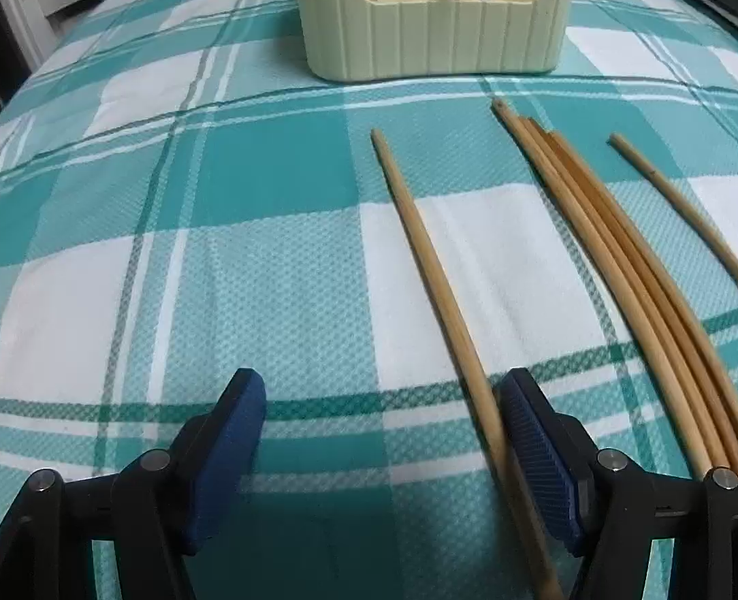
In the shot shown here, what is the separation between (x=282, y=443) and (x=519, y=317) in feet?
0.274

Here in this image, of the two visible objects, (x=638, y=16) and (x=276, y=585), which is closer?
(x=276, y=585)

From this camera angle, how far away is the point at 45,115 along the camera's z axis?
238mm

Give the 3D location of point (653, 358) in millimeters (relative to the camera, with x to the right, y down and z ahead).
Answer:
(94, 21, 116)

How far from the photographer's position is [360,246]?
15.1cm

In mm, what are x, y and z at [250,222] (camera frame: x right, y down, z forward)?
(-47, -30, 161)

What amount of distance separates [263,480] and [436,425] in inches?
2.06

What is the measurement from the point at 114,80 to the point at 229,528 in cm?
31.5

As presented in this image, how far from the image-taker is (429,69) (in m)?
0.205

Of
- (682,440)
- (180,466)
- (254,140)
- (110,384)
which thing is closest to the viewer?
(180,466)

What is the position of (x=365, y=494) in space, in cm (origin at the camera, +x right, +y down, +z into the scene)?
(-0.1, 5.4, 10.8)

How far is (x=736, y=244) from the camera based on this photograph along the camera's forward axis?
14.0cm

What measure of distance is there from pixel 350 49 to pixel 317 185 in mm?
86

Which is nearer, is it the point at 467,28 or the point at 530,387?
the point at 530,387

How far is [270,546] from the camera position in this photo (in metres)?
0.101

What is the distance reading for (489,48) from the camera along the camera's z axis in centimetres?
19.5

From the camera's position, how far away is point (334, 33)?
0.184 m

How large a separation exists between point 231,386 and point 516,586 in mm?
95

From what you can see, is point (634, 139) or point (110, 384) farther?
point (634, 139)

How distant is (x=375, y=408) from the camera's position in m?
0.121

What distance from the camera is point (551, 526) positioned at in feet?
0.246

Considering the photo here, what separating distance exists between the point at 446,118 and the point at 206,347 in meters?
0.149

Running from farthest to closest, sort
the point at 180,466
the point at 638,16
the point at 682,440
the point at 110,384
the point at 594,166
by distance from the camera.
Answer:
1. the point at 638,16
2. the point at 594,166
3. the point at 110,384
4. the point at 682,440
5. the point at 180,466
